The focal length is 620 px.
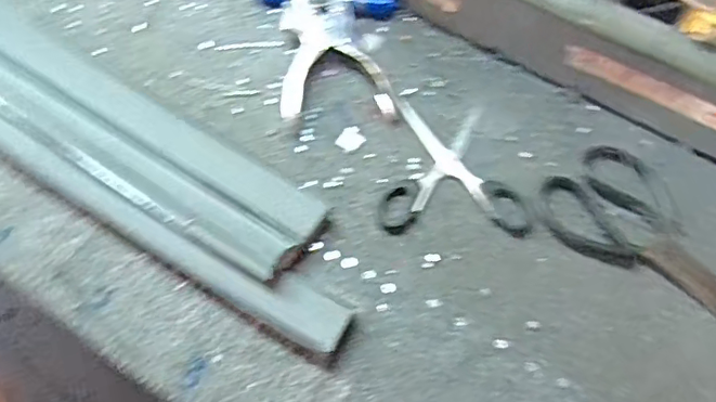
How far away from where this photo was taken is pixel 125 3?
60.8 centimetres

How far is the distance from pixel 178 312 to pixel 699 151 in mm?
469

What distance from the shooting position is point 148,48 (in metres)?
0.580

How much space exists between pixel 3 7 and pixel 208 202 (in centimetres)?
31.2

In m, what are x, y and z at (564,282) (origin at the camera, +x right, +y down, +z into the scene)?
(0.162, 0.063, 0.499)

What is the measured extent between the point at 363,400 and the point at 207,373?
0.118 meters

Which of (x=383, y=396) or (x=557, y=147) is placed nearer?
(x=383, y=396)

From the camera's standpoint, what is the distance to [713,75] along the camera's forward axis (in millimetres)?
505

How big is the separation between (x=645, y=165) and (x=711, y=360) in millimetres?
162

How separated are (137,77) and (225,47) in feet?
0.293

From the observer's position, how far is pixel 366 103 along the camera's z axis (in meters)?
0.568

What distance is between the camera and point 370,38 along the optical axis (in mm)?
595

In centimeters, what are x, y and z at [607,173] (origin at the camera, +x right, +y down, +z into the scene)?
(21.0, -2.3, 53.5)

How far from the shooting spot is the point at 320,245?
0.510 m

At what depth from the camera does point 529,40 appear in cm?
55.7

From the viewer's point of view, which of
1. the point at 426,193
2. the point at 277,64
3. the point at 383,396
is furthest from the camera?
the point at 277,64

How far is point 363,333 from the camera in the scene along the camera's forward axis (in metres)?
0.477

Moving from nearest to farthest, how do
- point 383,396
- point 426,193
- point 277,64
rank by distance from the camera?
1. point 383,396
2. point 426,193
3. point 277,64

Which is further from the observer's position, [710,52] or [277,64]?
[277,64]

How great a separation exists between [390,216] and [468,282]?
8.3 centimetres

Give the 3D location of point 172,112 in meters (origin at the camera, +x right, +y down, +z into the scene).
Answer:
(-0.166, -0.079, 0.545)

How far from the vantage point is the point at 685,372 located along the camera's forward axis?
0.477m
